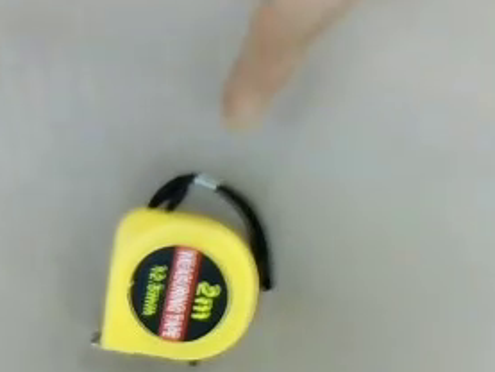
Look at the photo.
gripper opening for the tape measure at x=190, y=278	6.7 cm.
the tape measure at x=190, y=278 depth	24.7 cm.
